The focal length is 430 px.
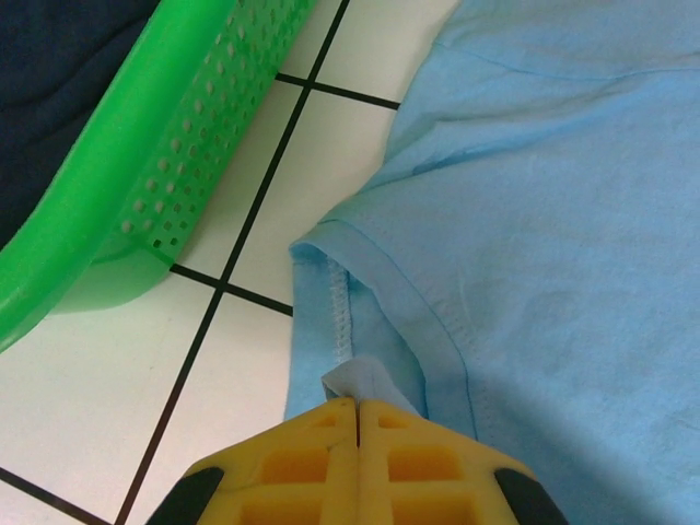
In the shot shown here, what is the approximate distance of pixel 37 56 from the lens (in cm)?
11.2

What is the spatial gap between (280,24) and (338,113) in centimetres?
4.2

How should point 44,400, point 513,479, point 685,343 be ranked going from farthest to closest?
point 44,400 → point 685,343 → point 513,479

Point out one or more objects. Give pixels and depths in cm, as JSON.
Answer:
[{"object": "green basket", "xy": [186, 131], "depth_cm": 14.0}]

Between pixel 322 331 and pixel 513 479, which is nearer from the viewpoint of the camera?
pixel 513 479

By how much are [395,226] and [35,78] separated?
0.408ft

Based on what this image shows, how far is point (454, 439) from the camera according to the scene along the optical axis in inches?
2.90

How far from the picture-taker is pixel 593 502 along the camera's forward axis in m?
0.145

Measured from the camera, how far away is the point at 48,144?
0.112 metres

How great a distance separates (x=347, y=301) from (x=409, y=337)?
0.028 meters

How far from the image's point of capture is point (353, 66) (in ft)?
0.651

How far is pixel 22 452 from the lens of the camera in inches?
6.80

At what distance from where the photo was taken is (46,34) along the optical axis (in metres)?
0.111

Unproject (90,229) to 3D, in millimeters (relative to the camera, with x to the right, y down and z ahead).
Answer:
(-53, -7, 89)

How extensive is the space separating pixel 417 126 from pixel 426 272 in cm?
6.5

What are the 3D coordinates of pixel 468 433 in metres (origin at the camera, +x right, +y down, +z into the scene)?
(0.043, 0.061, 0.155)

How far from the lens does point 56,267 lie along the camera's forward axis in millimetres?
86

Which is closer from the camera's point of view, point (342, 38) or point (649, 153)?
point (649, 153)
